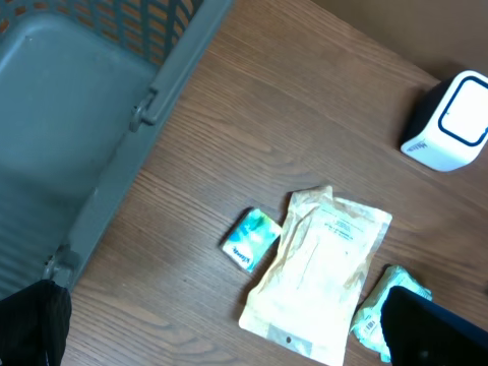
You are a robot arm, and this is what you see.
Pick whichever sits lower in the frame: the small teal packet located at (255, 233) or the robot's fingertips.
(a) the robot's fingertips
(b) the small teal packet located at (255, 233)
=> (a) the robot's fingertips
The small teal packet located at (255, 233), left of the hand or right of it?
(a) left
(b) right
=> (b) right
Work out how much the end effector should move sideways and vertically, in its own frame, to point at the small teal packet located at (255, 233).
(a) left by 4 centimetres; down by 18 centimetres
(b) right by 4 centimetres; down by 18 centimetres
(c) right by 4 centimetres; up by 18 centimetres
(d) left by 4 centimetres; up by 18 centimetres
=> (b) right by 4 centimetres; down by 18 centimetres
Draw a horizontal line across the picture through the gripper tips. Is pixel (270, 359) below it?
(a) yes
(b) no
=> (a) yes
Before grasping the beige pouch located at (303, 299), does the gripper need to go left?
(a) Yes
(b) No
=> (b) No
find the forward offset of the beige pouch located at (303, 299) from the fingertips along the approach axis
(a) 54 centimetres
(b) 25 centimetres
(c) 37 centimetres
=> (b) 25 centimetres
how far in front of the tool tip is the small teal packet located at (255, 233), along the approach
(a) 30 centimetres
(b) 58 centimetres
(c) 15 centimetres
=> (a) 30 centimetres
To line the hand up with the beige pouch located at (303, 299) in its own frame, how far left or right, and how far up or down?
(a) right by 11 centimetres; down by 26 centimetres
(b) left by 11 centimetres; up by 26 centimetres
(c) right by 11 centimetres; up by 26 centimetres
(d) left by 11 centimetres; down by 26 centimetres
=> (a) right by 11 centimetres; down by 26 centimetres
